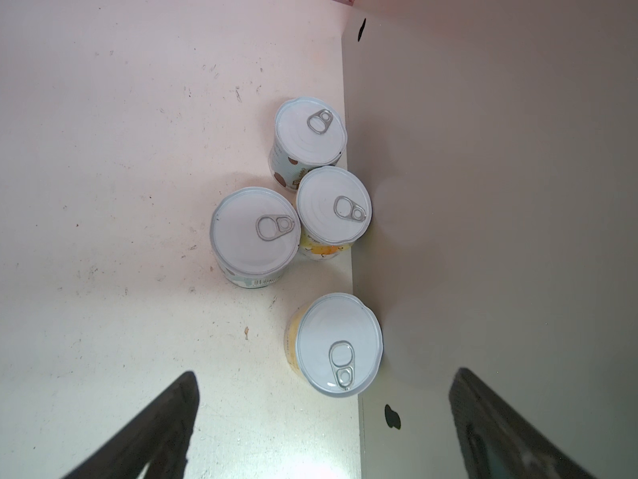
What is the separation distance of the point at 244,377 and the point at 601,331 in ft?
0.800

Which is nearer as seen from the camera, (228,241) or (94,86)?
(228,241)

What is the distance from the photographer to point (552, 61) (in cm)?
10.9

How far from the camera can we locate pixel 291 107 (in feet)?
0.888

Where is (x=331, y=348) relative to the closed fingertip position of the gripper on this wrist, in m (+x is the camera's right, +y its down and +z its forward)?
(0.010, 0.032, 0.121)

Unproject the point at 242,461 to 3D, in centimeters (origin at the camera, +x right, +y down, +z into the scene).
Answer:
(-6.5, 17.5, 23.0)

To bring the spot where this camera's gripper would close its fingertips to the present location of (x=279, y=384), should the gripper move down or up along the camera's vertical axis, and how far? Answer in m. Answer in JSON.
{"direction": "down", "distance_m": 0.077}

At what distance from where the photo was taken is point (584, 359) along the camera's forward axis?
0.094 metres

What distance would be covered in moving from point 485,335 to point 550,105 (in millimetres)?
101

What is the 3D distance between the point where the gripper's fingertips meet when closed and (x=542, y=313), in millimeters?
94

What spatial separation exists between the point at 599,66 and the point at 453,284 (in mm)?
106

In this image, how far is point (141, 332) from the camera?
0.775ft

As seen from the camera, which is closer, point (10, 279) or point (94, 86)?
point (10, 279)

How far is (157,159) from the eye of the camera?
0.281 metres

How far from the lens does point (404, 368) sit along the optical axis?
0.198m

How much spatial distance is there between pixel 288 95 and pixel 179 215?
0.651 feet

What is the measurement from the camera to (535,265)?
0.367 feet

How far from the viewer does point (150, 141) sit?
284mm

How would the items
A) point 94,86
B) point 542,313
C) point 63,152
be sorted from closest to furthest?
point 542,313, point 63,152, point 94,86

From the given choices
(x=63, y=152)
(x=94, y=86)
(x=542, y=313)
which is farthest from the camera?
(x=94, y=86)

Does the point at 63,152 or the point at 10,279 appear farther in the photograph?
the point at 63,152

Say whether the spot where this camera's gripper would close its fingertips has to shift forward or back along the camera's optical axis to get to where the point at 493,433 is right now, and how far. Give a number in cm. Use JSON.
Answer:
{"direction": "back", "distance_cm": 2.7}

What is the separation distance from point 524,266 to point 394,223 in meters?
0.112

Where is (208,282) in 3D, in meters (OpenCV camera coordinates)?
(-0.106, 0.039, 0.261)

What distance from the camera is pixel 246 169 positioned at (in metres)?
0.304

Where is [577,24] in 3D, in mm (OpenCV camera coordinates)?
(101, -78, 101)

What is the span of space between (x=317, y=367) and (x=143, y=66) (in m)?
0.354
